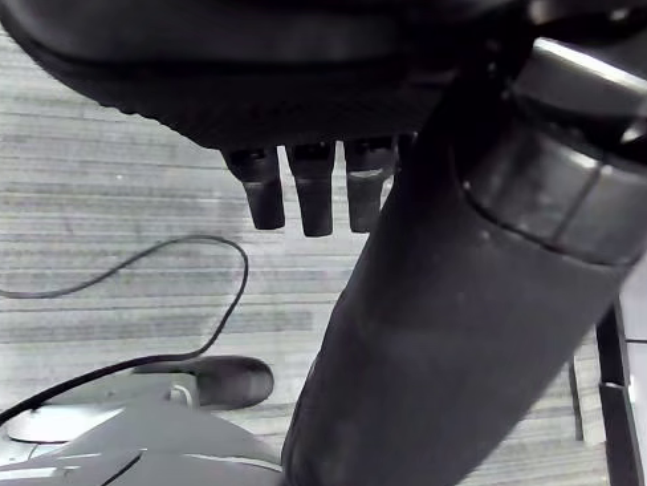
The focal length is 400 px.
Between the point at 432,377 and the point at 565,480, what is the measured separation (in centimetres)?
79.8

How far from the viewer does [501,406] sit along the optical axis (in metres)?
0.061

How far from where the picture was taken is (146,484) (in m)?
0.149

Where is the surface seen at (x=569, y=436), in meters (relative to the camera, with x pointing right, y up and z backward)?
(0.418, -0.329, -0.661)

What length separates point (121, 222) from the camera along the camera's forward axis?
0.606 meters

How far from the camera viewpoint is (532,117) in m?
0.042

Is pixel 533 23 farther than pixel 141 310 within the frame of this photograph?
No

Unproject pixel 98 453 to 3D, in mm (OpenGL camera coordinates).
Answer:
(-105, -99, -194)

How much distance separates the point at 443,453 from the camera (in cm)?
7.0

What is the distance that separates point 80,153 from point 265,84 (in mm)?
658

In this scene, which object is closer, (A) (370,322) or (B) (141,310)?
(A) (370,322)

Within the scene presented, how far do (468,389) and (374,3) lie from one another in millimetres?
53

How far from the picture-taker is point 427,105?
2.66 inches

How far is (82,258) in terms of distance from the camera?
1.940ft

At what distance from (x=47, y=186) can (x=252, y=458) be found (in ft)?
1.964

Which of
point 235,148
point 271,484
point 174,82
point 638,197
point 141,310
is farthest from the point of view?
point 141,310

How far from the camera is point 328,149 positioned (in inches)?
5.00

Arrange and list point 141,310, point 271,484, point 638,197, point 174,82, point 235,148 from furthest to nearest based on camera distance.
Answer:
point 141,310 → point 271,484 → point 235,148 → point 174,82 → point 638,197

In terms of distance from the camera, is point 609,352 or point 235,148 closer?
point 235,148

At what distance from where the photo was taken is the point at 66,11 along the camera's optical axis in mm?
50

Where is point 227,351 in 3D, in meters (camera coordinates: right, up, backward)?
(-0.138, -0.155, -0.582)

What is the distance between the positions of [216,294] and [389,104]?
1.835ft
